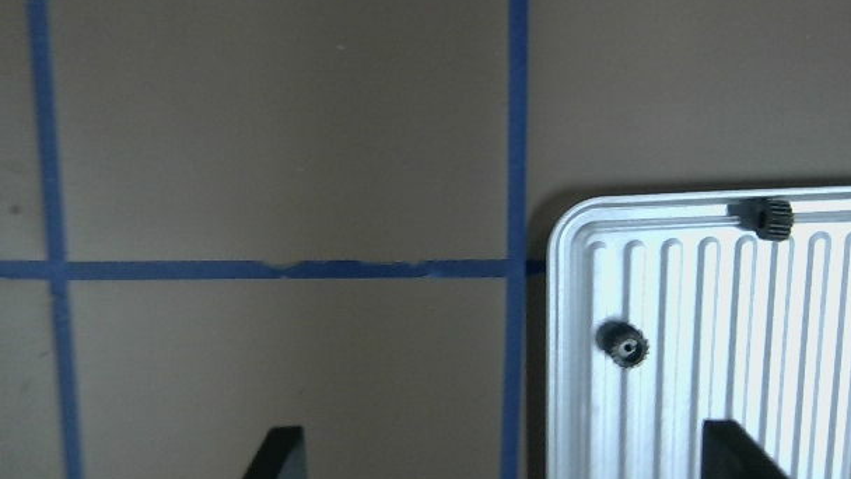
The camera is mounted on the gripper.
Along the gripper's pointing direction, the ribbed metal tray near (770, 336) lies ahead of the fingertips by 196 millimeters.
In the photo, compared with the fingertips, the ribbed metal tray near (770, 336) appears higher.
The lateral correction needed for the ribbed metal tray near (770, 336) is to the right.
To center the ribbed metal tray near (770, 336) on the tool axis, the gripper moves 164 millimeters to the right and 37 millimeters down.
